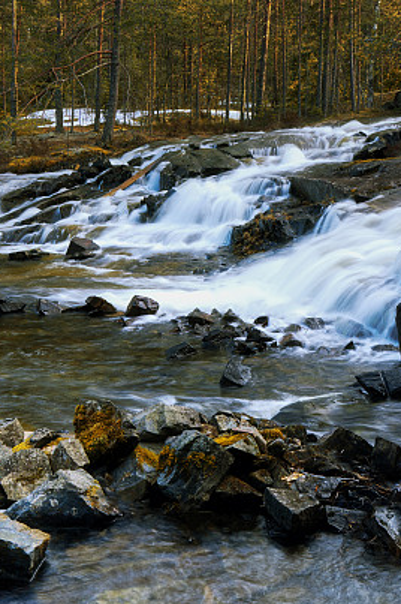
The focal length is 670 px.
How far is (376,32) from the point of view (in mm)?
29942

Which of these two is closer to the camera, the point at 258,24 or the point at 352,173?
the point at 352,173

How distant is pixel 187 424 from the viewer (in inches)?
225

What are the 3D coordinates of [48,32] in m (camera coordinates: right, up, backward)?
(-7.31, 12.96, -31.01)

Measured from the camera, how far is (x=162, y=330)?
986cm

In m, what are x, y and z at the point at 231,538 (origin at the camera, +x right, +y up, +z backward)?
(0.21, -1.53, -4.56)

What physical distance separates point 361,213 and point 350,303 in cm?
430

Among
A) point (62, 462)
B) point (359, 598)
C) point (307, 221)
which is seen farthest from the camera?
point (307, 221)

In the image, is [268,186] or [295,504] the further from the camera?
[268,186]

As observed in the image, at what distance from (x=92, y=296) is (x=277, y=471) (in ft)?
22.9

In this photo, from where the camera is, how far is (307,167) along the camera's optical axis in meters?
20.2

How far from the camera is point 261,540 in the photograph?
14.9 ft

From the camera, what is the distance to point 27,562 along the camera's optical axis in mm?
4030

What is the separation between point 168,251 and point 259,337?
716 centimetres

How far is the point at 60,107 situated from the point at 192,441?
2906cm

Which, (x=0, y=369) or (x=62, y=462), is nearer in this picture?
(x=62, y=462)

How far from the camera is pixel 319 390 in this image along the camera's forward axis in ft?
24.2

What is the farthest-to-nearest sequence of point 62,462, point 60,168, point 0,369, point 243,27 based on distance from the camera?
point 243,27 → point 60,168 → point 0,369 → point 62,462

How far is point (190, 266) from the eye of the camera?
1428 cm

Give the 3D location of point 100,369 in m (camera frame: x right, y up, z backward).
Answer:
(-1.20, -0.79, -8.24)

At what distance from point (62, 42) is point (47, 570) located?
22.2 metres

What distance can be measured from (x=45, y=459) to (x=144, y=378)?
292cm

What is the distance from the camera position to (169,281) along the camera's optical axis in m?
13.1
